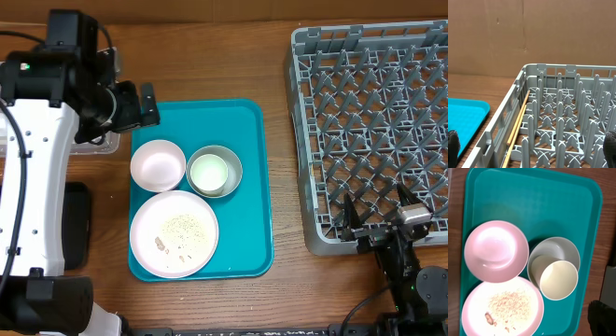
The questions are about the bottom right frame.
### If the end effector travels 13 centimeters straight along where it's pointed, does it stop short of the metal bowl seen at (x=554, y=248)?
yes

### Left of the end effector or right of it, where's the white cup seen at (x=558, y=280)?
right

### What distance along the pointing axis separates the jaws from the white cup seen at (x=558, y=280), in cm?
approximately 17.8 centimeters

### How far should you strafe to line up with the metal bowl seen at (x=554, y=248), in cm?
right by 8.5 centimeters

